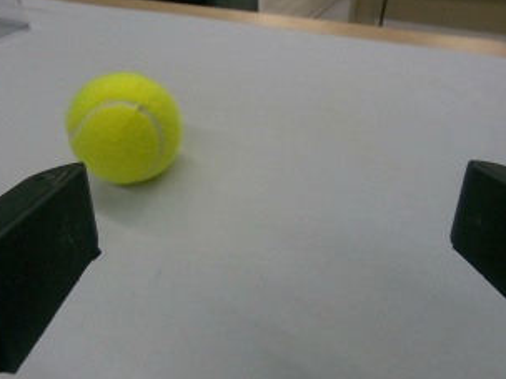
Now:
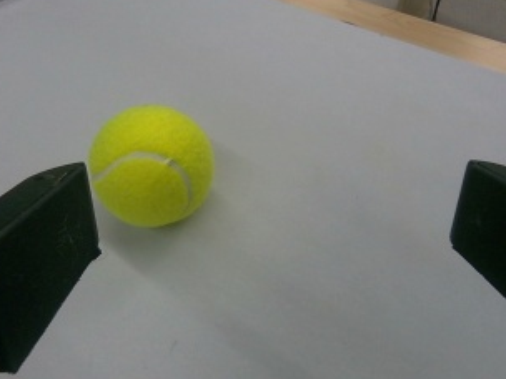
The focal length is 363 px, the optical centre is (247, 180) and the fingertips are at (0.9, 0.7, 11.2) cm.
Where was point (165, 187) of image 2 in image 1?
[137, 129]
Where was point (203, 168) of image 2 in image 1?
[170, 117]
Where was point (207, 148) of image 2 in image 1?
[171, 102]
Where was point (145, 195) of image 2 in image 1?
[119, 138]
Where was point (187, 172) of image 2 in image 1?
[155, 117]
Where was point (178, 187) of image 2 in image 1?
[149, 129]
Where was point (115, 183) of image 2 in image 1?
[91, 131]
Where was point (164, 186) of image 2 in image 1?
[135, 129]
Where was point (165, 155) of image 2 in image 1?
[134, 102]
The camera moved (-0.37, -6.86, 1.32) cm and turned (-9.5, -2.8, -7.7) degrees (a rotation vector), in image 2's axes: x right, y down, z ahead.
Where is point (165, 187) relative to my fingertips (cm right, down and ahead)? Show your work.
Same point in image 1: (137, 129)
Lens distortion: small
With the camera's turn undone = (137, 129) rotated by (9.5, 2.8, 7.7) degrees = (164, 53)
Shift in y = 53 - 187 = -134 px
Pixels from centre = 53 - 180 = -127 px
Depth = (focal length * move down - pixels from centre * move ahead) / shift = (363 * (-6.86) - (-127) * 1.32) / (-134) = (-2490.18 - (-167.64)) / (-134) = -2322.54 / (-134) = 17.3 cm
Right of the camera = (x - centre x) * depth / focal length = (165 - 247) * 17.3 / 363 = -3.9 cm
Down from the camera = (y - centre y) * depth / focal length = (187 - 180) * 17.3 / 363 = 0.3 cm
Offset = (right, down, depth) - fingertips = (-3.9, 0.3, 17.3) - (0.9, 0.7, 11.2) = (-4.8, -0.4, 6.1) cm
Between the fingers? no
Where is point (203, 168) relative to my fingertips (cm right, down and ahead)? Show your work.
Same point in image 1: (170, 117)
Lens distortion: small
With the camera's turn undone = (170, 117) rotated by (9.5, 2.8, 7.7) degrees = (199, 44)
Shift in y = 44 - 168 = -124 px
Pixels from centre = 44 - 180 = -136 px
Depth = (focal length * move down - pixels from centre * move ahead) / shift = (363 * (-6.86) - (-136) * 1.32) / (-124) = (-2490.18 - (-179.52)) / (-124) = -2310.66 / (-124) = 18.6 cm
Right of the camera = (x - centre x) * depth / focal length = (203 - 247) * 18.6 / 363 = -2.3 cm
Down from the camera = (y - centre y) * depth / focal length = (168 - 180) * 18.6 / 363 = -0.6 cm
Offset = (right, down, depth) - fingertips = (-2.3, -0.6, 18.6) - (0.9, 0.7, 11.2) = (-3.2, -1.3, 7.4) cm
Between the fingers? no
